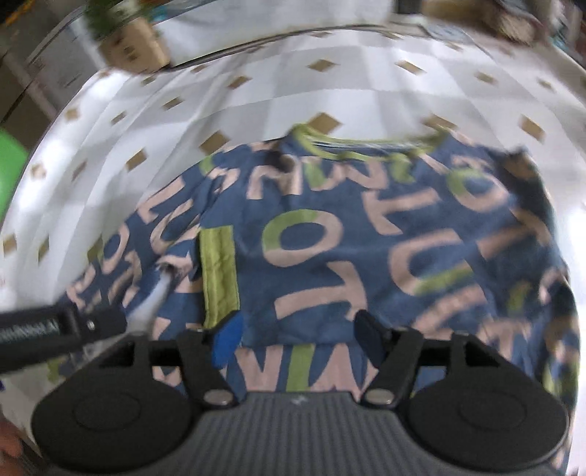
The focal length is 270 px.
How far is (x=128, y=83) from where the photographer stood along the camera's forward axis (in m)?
0.589

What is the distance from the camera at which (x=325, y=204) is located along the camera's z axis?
0.256 meters

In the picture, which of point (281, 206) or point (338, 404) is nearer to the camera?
point (338, 404)

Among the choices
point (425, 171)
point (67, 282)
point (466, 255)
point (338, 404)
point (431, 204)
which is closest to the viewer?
point (338, 404)

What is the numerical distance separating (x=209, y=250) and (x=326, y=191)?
127mm

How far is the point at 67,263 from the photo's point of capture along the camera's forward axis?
0.331m

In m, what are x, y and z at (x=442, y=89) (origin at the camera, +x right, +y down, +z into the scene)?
(0.253, -0.289, 0.369)

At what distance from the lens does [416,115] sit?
1.116ft

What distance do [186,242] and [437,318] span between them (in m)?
0.234

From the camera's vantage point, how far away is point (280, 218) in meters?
0.257

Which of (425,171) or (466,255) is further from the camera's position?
(425,171)

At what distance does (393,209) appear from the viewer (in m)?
0.235

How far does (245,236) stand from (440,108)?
0.356 metres

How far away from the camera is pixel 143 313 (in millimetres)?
247

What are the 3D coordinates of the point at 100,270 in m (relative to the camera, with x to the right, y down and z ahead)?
(-0.269, 0.024, 0.299)

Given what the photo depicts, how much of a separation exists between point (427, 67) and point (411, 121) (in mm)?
222

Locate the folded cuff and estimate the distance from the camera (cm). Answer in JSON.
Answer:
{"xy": [220, 274], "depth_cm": 24.3}

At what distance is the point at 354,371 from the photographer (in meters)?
0.191
